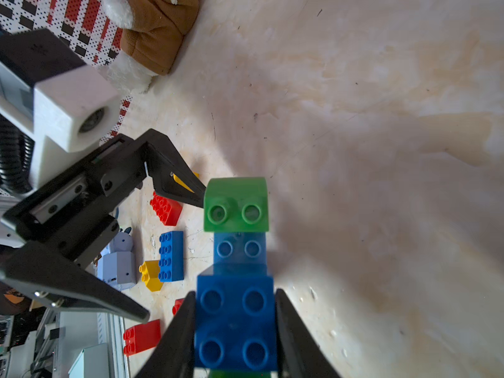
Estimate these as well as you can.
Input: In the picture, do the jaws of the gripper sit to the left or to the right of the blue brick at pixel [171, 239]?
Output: right
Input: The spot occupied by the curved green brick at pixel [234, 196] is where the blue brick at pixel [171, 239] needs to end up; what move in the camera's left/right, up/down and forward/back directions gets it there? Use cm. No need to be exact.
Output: 8 centimetres right; 7 centimetres up; 20 centimetres back
